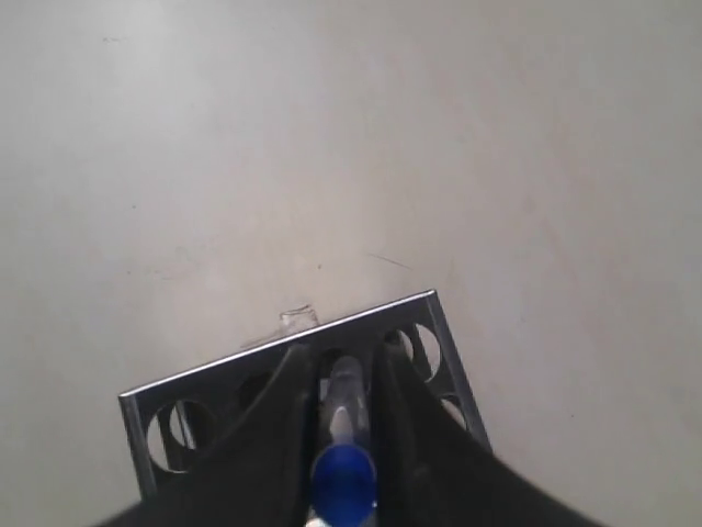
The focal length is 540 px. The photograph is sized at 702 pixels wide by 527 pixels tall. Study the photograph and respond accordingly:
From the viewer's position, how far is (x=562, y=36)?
0.325m

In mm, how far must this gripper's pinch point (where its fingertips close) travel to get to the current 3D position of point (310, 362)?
19

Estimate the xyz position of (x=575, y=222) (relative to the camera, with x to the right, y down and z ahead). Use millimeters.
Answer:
(123, -10, 297)

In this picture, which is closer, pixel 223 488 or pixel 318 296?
pixel 223 488

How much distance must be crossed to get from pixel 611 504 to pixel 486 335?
3.91 inches

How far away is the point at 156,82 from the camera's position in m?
0.286

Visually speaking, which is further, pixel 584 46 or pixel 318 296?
pixel 584 46

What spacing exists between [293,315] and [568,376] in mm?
143

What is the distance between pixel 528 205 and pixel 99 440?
241mm

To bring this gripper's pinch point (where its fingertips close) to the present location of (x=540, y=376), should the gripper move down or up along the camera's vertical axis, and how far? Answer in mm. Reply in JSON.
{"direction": "down", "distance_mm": 37}

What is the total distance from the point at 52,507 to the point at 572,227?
28.4 centimetres

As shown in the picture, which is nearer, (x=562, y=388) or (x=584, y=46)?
(x=562, y=388)

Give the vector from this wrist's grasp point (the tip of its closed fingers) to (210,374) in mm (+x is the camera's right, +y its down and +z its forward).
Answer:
(-44, 11, 53)

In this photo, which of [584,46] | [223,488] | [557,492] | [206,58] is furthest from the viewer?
[584,46]

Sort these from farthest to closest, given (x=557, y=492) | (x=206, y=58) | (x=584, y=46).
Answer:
(x=584, y=46) > (x=206, y=58) > (x=557, y=492)

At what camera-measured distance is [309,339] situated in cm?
18.1

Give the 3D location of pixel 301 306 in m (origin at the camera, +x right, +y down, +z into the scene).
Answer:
(-0.024, 0.033, 0.267)

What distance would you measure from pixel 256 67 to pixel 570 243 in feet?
0.641

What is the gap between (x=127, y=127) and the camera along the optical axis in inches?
10.95

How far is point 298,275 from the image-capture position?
27.1 centimetres

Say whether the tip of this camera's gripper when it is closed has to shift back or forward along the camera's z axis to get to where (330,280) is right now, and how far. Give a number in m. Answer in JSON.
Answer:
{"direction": "forward", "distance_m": 0.152}

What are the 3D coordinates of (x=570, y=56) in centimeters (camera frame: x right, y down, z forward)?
(13.1, -10.9, 32.3)

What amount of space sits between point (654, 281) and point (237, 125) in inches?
9.40

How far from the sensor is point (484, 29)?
320 millimetres

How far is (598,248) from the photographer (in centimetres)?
29.5

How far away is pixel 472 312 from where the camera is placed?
0.915ft

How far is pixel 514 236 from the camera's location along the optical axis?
29.1cm
